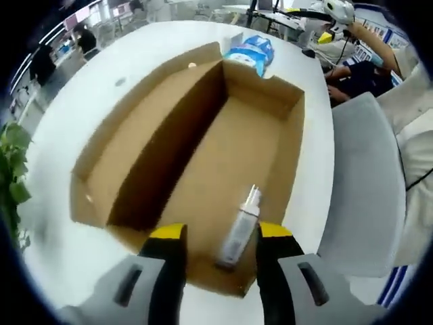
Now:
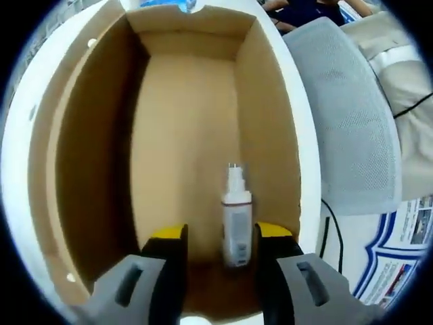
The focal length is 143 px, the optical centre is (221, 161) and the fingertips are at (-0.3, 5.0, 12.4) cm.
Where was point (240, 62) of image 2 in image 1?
[287, 123]
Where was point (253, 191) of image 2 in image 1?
[262, 210]
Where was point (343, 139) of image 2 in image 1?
[357, 205]
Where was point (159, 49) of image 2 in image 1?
[236, 94]
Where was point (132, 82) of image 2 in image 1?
[210, 114]
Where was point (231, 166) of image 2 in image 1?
[254, 188]
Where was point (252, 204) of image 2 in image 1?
[257, 217]
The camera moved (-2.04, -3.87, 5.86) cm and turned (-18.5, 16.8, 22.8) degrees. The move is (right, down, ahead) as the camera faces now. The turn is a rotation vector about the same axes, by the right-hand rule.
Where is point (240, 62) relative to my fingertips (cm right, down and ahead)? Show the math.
Same point in image 1: (287, 123)
Lens distortion: too large to triangulate
Estimated depth ≈ 15.6 cm
Right of the camera ≈ 2.5 cm
Down from the camera ≈ -13.1 cm
Offset = (right, down, depth) - fingertips = (2.5, -13.1, 15.6) - (-0.3, 5.0, 12.4) = (2.8, -18.1, 3.2) cm
If I closed now, would that point be between the fingertips? no
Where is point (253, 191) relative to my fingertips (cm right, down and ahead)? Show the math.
Same point in image 1: (262, 210)
Lens distortion: small
With the camera's turn undone = (262, 210) rotated by (18.5, -16.8, -22.8) degrees = (224, 152)
Shift in y = 152 - 191 = -39 px
Pixels from centre = 152 - 161 = -9 px
Depth = (focal length · move down - pixels from centre · move ahead) / shift = (143 · (-3.87) - (-9) · 5.86) / (-39) = (-553.41 - (-52.74)) / (-39) = -500.67 / (-39) = 12.8 cm
Right of the camera = (x - centre x) · depth / focal length = (253 - 221) · 12.8 / 143 = 2.9 cm
Down from the camera = (y - centre y) · depth / focal length = (191 - 161) · 12.8 / 143 = 2.7 cm
Offset = (right, down, depth) - fingertips = (2.9, 2.7, 12.8) - (-0.3, 5.0, 12.4) = (3.2, -2.3, 0.4) cm
If I closed now, would that point be between the fingertips? no
